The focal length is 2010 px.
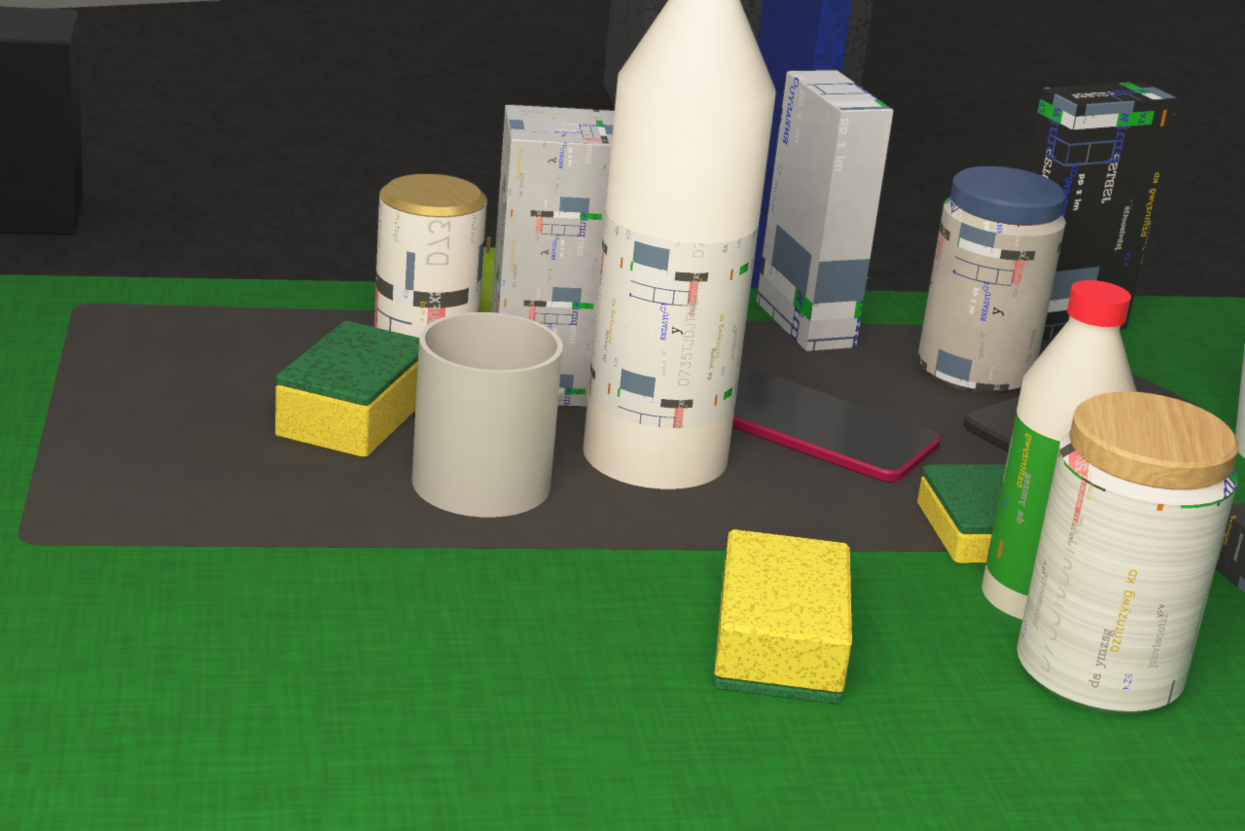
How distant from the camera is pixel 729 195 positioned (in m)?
1.105

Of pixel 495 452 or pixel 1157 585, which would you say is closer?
pixel 1157 585

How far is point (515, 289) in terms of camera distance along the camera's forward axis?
1226mm

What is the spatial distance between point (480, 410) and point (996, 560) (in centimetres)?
29.2

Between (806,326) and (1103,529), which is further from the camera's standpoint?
(806,326)

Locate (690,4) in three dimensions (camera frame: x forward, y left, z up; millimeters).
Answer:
(1081, -36, 221)

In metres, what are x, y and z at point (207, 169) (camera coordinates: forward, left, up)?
(3.605, 0.743, 0.440)

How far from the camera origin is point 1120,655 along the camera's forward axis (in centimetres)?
99.0

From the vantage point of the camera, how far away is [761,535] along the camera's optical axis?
1.066 meters

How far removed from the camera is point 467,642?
1.016 metres

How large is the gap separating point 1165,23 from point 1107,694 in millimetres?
4510

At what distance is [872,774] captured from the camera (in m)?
0.948

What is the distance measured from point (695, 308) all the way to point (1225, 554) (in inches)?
13.09

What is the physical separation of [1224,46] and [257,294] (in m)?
4.161

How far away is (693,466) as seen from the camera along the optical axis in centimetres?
117.9

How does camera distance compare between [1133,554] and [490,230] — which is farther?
[490,230]

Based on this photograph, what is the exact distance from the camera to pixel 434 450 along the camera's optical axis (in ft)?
3.685

